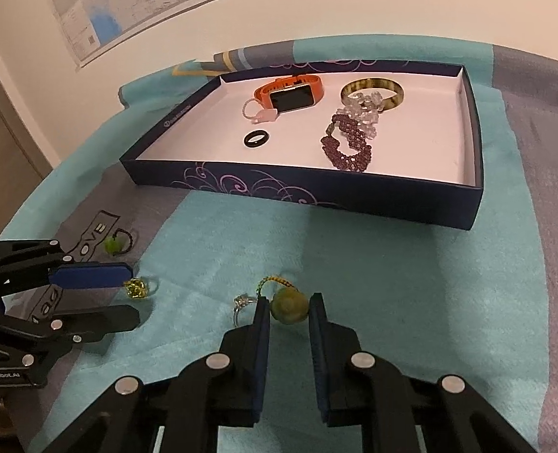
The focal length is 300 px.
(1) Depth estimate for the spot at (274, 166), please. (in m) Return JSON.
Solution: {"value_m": 0.173}
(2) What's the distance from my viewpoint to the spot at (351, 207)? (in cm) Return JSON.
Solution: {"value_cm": 17.0}
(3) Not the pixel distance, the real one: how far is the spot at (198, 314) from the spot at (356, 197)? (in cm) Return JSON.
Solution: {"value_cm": 11.0}
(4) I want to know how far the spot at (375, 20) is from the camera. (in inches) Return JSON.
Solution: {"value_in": 11.2}
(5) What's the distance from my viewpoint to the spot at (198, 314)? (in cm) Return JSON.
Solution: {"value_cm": 15.5}
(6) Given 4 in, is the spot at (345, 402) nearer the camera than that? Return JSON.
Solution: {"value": true}
